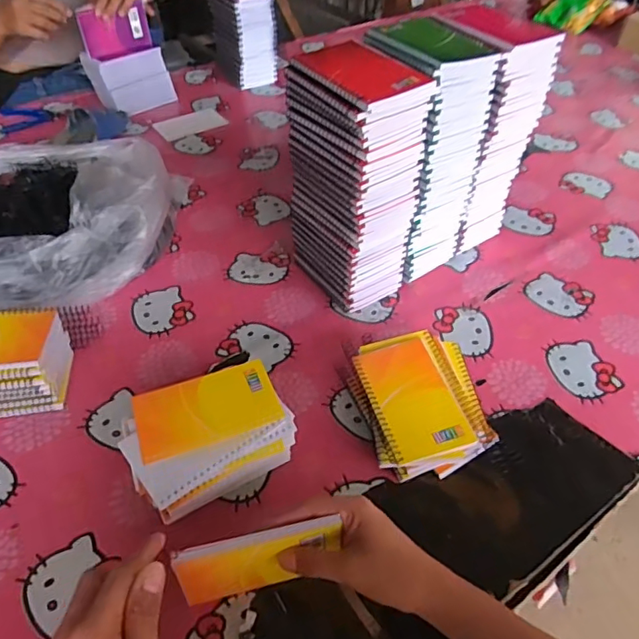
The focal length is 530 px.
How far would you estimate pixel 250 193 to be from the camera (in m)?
0.881

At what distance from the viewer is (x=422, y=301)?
694 mm

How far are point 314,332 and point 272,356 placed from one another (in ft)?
0.221

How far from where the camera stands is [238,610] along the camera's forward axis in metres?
0.434

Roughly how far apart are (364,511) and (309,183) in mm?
378

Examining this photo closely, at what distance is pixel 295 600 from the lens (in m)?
0.440

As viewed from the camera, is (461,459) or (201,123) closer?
(461,459)

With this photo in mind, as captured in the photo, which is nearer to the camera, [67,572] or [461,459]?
[67,572]

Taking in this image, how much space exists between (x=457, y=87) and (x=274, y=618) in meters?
0.530

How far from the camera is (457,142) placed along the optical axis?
60.0cm

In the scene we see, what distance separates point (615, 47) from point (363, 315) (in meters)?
1.193

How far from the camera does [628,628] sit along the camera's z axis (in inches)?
48.68

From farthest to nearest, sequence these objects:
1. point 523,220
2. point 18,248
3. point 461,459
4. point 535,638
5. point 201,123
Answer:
point 201,123 > point 523,220 > point 18,248 > point 461,459 > point 535,638

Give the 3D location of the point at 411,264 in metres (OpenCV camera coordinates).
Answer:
(0.122, -0.073, 0.700)

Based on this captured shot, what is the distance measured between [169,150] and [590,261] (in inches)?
29.24

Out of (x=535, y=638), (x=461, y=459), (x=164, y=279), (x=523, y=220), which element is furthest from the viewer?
(x=523, y=220)

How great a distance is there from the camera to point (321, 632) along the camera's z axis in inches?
16.80

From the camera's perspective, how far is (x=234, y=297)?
69.8 centimetres

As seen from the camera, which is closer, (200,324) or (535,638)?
(535,638)

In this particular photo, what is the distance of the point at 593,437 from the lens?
557 mm

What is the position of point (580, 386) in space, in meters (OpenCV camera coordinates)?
(0.299, 0.077, 0.601)

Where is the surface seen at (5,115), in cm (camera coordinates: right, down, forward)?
(-65.3, -42.4, 109.3)

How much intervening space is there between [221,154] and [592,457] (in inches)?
30.70
